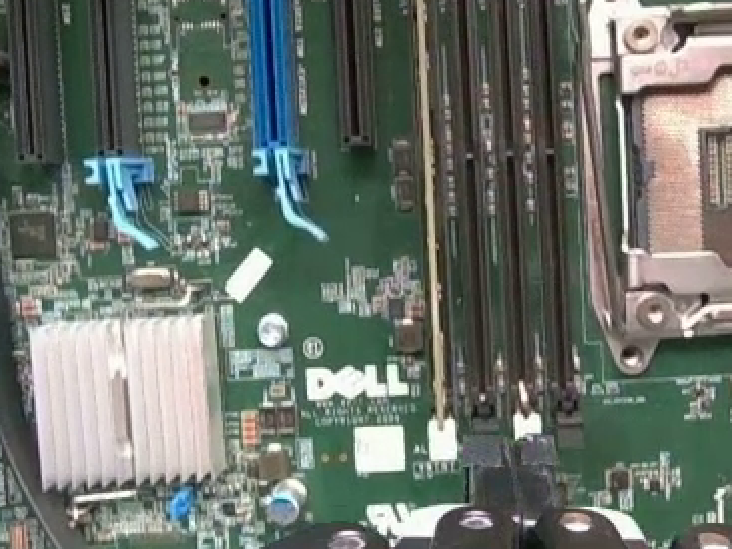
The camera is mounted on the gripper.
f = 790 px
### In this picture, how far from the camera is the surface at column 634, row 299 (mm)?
Around 196 mm.

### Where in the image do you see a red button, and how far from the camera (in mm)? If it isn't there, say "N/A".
N/A

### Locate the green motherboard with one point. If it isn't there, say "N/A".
column 319, row 25

